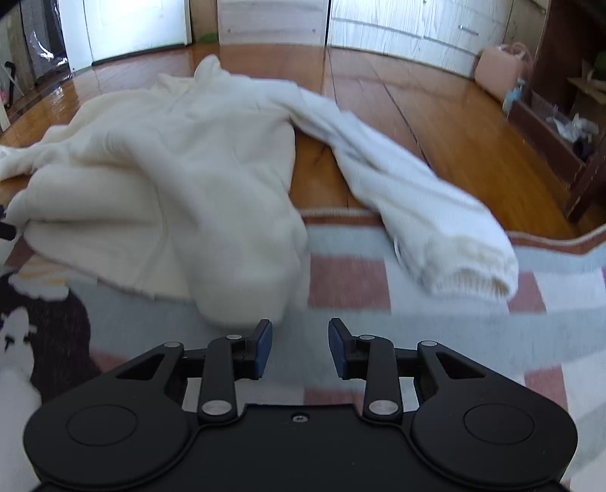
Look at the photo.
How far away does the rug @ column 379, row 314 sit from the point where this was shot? 21.7 centimeters
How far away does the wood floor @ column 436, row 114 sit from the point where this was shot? 49.6 centimeters
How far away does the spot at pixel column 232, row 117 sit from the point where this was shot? 31.5 centimeters
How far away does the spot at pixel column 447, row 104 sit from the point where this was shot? 55.4 centimeters
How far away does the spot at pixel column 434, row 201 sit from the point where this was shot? 24.8 centimeters
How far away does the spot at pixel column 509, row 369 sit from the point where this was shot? 18.8 centimeters
